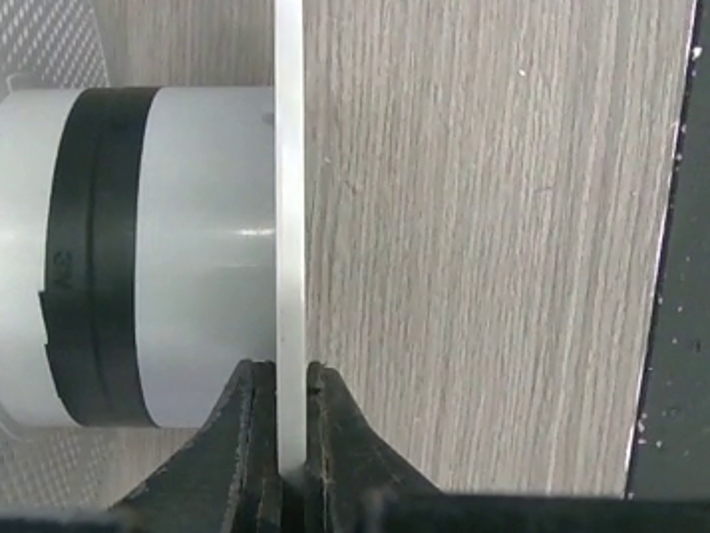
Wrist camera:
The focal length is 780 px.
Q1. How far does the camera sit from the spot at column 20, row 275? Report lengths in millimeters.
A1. 151 mm

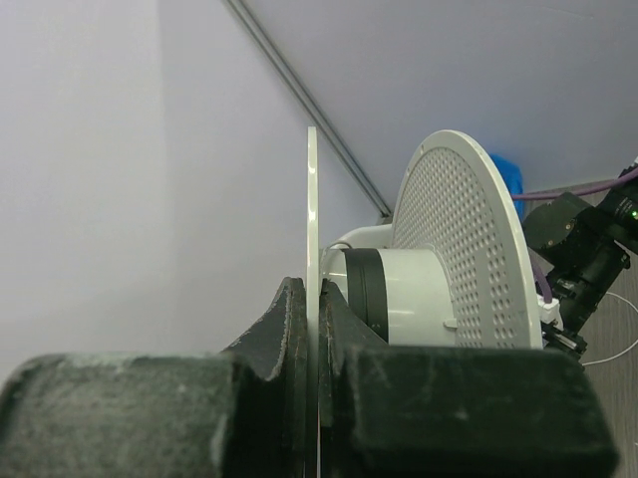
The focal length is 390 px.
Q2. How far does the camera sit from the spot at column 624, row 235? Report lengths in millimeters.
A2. 393 mm

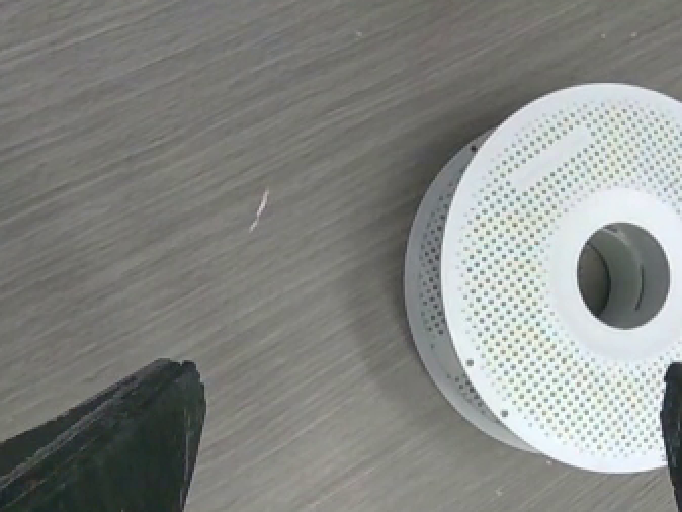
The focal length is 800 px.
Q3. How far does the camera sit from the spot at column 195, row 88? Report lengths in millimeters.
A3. 424 mm

